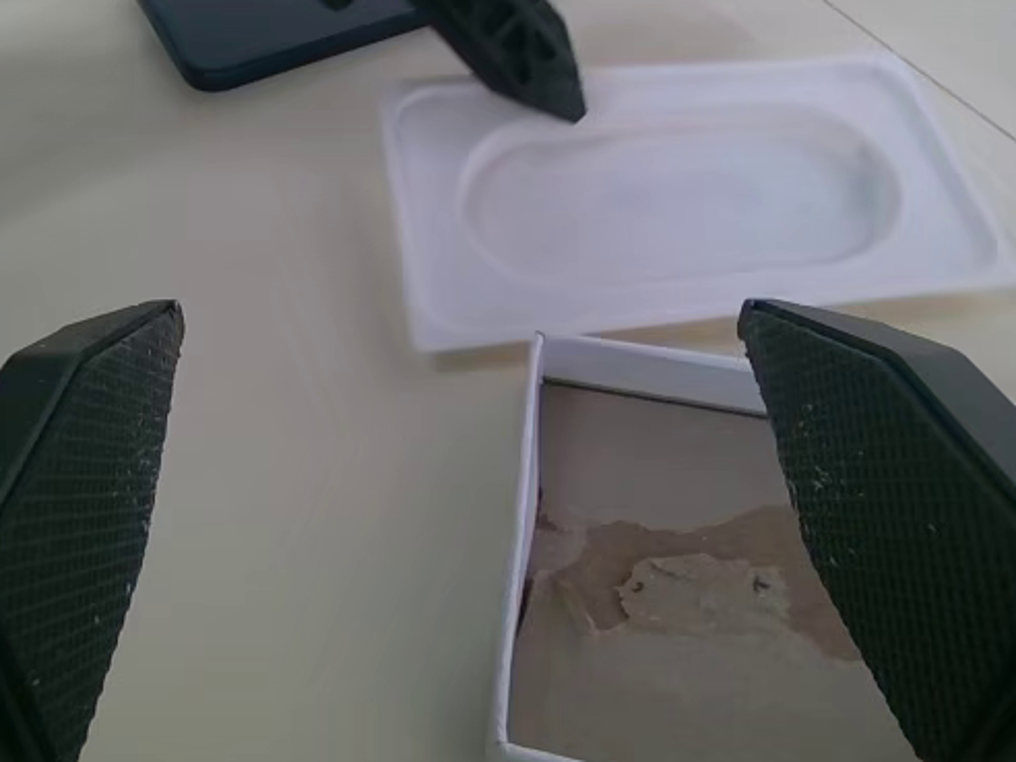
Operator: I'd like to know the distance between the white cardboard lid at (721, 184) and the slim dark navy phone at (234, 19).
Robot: ~17.5 cm
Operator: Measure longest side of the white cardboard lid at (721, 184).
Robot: ~18.3 cm
